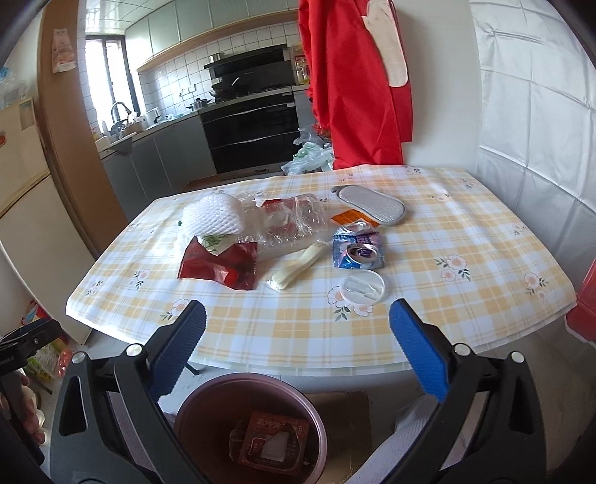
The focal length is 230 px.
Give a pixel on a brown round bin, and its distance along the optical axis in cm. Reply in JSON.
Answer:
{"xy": [186, 406], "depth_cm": 28.8}

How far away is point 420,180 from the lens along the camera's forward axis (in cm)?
57.3

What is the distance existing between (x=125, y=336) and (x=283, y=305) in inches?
11.97

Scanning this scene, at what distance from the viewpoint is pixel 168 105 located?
7.161 feet

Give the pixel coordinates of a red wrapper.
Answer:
(272, 436)

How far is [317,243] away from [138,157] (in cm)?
175.7

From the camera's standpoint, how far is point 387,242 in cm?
39.9

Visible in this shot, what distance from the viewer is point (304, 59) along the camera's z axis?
71.98 inches

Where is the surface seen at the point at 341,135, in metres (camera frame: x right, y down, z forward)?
(0.128, -0.307, 0.628)

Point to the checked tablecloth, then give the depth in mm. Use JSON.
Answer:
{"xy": [446, 231], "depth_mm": 392}

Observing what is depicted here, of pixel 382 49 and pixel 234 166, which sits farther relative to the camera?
pixel 234 166

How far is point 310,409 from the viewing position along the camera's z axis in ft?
0.929

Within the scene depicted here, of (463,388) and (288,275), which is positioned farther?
(288,275)

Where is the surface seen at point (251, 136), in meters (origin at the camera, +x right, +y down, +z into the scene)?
(-0.437, -0.950, 1.967)

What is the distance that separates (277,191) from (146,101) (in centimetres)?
278.3

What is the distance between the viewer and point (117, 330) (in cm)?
31.1

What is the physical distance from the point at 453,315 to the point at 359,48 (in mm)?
653

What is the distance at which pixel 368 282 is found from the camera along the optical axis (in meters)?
0.332

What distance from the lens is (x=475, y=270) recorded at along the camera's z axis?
0.301 m

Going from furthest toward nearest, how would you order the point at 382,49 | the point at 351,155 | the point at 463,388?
the point at 351,155
the point at 382,49
the point at 463,388
